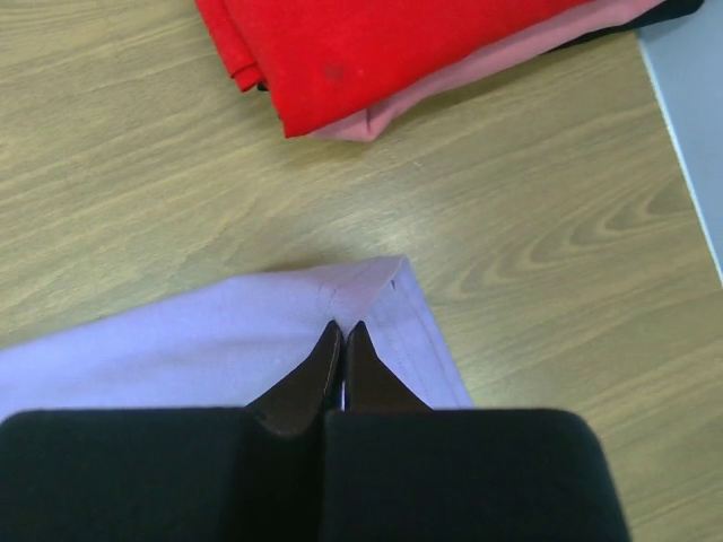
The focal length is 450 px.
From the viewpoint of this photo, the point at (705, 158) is 263 mm away.
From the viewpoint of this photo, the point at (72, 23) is 235 mm away.
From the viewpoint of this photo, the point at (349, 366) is 103 mm away.
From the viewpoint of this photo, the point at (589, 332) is 257 mm away.
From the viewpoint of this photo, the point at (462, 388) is 251 mm away.
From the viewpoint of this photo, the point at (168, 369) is 244 mm away.
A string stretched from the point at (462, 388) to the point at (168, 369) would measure 165 mm.
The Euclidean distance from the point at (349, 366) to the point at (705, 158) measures 277 mm.
